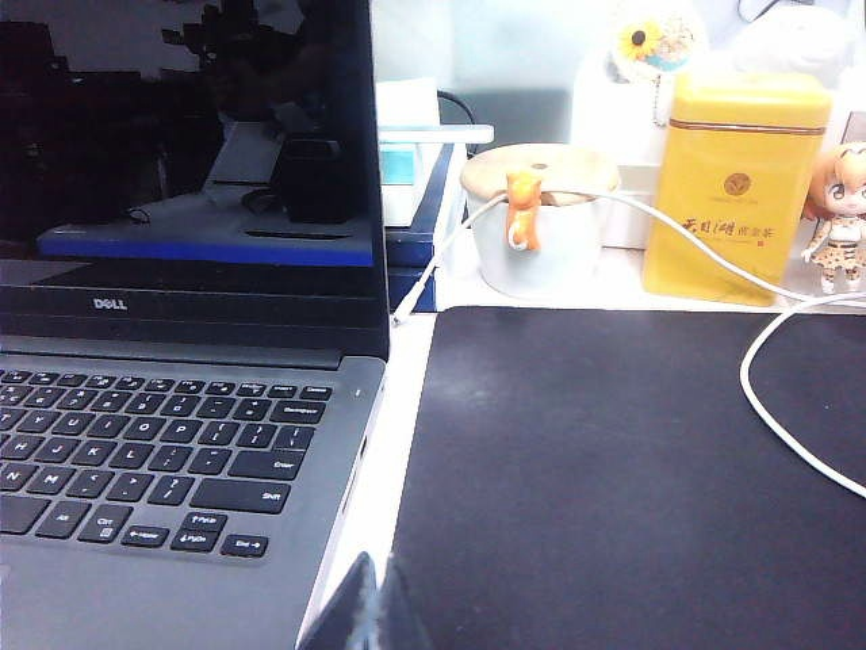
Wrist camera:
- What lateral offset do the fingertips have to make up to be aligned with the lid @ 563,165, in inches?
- 3.3 inches right
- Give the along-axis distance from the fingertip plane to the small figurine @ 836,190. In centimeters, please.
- 31.0 centimeters
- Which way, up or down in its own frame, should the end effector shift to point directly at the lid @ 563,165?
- Down
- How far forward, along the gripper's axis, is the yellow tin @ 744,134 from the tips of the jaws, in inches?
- 11.8 inches
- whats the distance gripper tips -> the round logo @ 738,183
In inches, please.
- 13.9 inches
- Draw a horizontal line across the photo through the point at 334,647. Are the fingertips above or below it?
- Above
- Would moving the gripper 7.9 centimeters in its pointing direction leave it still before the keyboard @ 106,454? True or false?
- True
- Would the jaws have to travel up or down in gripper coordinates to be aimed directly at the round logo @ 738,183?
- Down
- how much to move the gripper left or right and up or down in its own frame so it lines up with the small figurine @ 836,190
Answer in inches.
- 9.7 inches right; 1.9 inches down
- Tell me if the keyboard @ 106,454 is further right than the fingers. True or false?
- False
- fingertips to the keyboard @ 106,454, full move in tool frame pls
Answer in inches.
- 5.8 inches left; 4.7 inches down; 5.7 inches forward
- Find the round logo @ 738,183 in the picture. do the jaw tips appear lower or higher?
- Lower
